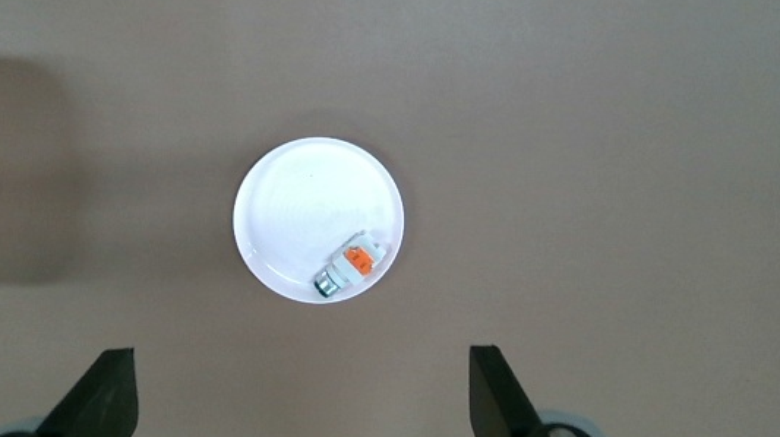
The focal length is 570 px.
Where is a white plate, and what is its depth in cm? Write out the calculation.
Pixel: (315, 192)
Edges: (233, 220), (403, 220)
Apparent size = 403 - 233 = 170 px
Actual size ≈ 18.5 cm
Depth = focal length * actual size / apparent size = 570 * 18.5 / 170 = 62.0 cm
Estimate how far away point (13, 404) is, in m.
0.660
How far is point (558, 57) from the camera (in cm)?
60.7
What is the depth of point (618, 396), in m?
0.661
